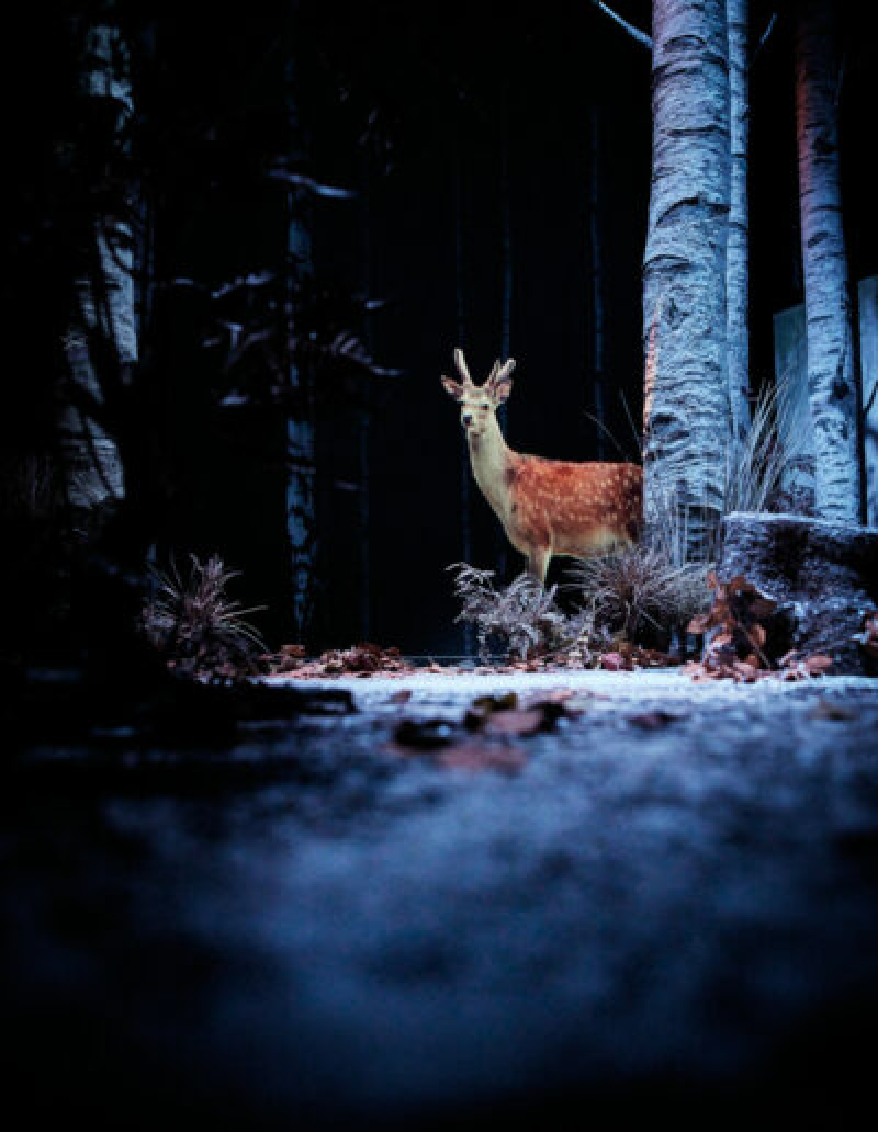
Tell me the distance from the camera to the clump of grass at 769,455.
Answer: 4.17 metres or so.
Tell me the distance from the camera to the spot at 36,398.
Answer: 2.18 metres or so.
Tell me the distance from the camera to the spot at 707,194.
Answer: 3.90 metres or so.
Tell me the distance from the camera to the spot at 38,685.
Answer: 2.05 metres or so.
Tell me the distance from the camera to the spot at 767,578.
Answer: 3.13 metres or so.
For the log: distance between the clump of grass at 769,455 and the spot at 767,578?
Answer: My estimate is 1.20 metres.
